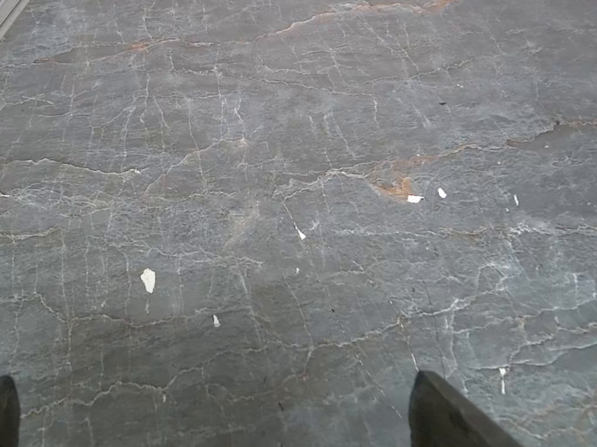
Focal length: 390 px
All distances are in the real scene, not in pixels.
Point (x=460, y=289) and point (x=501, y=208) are 5.1 centimeters apart.
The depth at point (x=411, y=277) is 18.7 centimeters.
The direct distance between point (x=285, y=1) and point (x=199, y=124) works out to 13.6 centimeters.
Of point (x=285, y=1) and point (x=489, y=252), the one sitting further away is point (x=285, y=1).
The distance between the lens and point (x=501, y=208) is 21.3 centimeters.
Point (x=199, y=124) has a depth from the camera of 21.6 centimeters.
